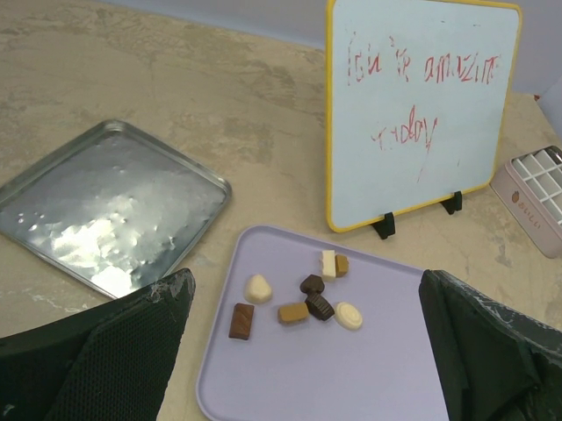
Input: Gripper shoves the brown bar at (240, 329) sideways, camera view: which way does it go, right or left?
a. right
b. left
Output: b. left
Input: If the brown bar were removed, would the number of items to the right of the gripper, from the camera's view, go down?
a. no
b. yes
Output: a. no
